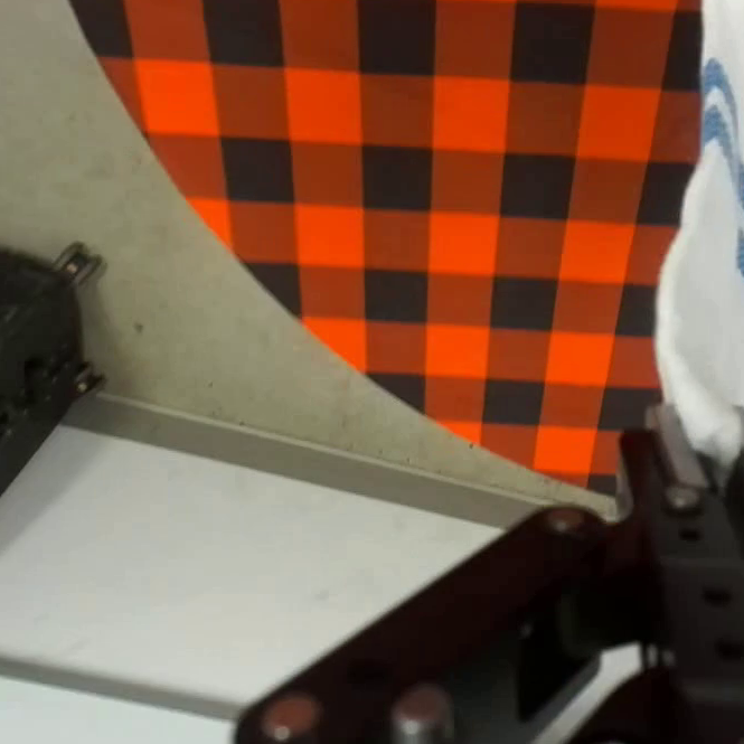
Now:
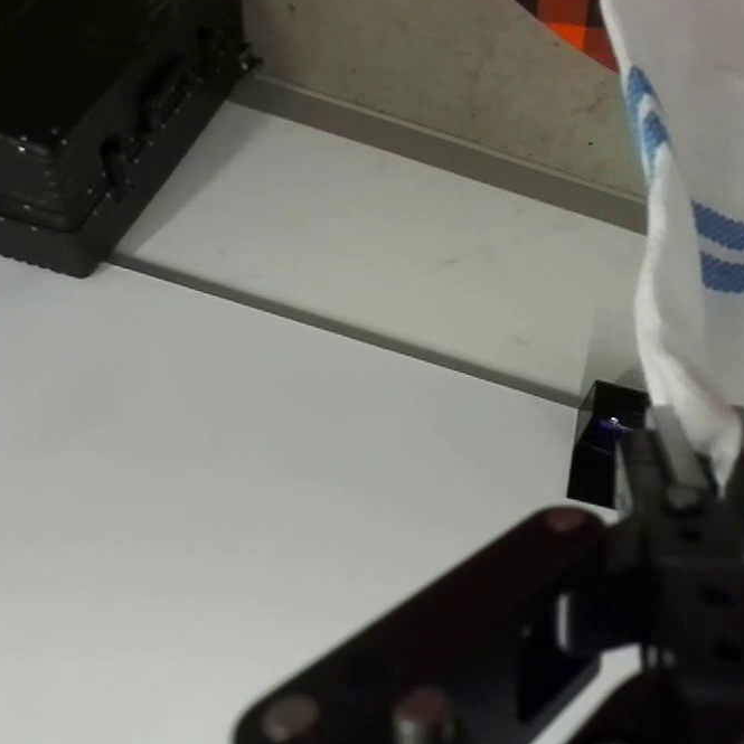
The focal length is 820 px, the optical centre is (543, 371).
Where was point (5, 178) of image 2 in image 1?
out of view
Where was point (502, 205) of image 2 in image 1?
[379, 519]
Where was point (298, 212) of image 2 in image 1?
[137, 553]
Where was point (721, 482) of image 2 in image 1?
on the gripper
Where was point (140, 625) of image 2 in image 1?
out of view
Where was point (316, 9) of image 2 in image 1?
[166, 328]
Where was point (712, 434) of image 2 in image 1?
moved
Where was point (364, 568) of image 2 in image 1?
out of view
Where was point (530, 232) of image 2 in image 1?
[412, 548]
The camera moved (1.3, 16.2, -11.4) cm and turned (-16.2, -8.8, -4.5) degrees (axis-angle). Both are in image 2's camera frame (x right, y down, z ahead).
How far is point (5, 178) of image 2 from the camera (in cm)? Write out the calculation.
Match in image 1: out of view, so can't triangulate
Depth: about 123.7 cm
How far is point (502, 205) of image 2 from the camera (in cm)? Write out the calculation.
Match in image 1: (379, 519)
Lens distortion: small
Corrected for the turn = (379, 519) rotated by (16.2, 8.8, 4.5) degrees = (507, 276)
Shift in y = 276 - 205 = 71 px
Pixels from centre = 276 - 371 = -95 px
Depth = (focal length * move down - pixels from centre * move ahead) / shift = (820 * 16.2 - (-95) * (-11.4)) / 71 = (13284 - 1083) / 71 = 12201 / 71 = 171.8 cm
